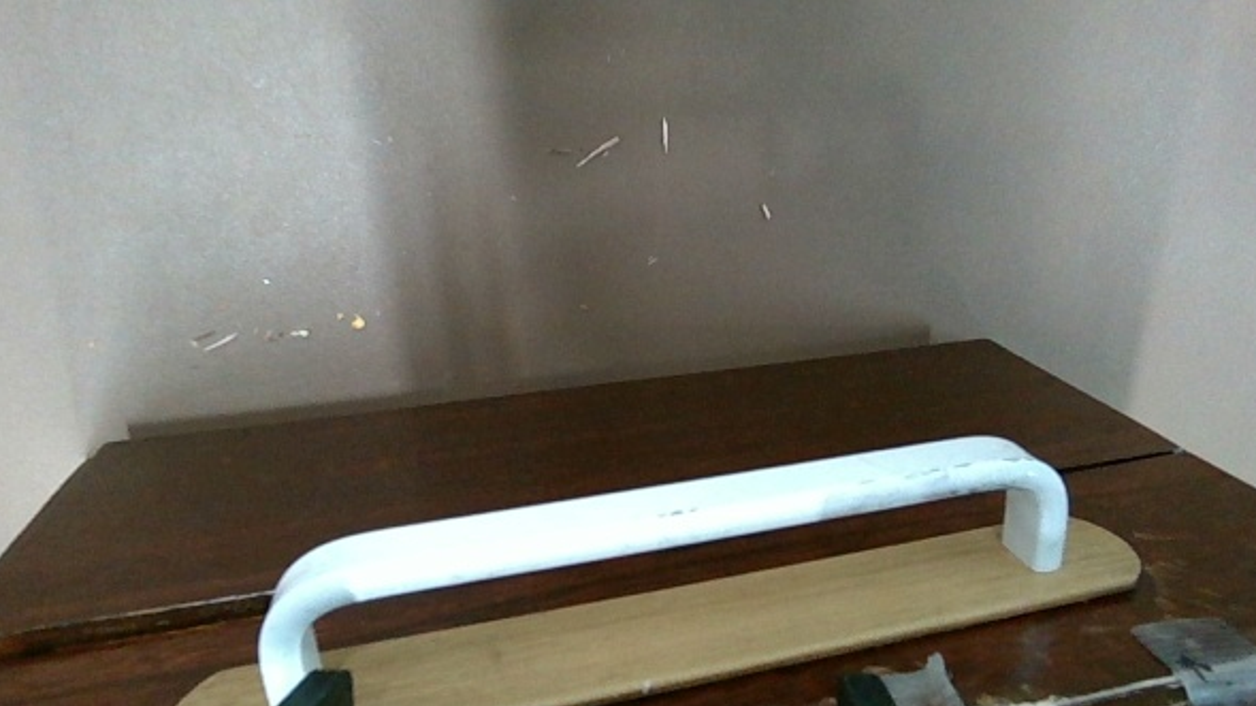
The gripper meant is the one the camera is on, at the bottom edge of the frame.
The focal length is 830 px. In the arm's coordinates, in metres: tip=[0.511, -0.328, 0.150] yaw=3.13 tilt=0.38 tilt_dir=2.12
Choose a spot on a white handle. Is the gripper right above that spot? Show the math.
White handle: at (423, 555)
Spot straight below the gripper: (594, 694)
Error right in the picture ≈ -0.029 m
Error up in the picture ≈ 0.035 m
Picture right, in the arm's axes = (cos(yaw), sin(yaw)) = (cos(3.13), sin(3.13)) = (-1.000, 0.012)
Picture up, in the arm's axes = (-sin(yaw), cos(yaw)) = (-0.012, -1.000)
Move = error right · picture right + error up · picture up = -0.029 · (-1.000, 0.012) + 0.035 · (-0.012, -1.000) = (0.029, -0.035) m
New position = tip + move = (0.511, -0.328) + (0.029, -0.035) = (0.540, -0.363) m
Length of the move = √(0.029² + (-0.035)²) = 0.045 m
Lined up (within 0.02 m)? 0.045 ≥ 0.02, so no
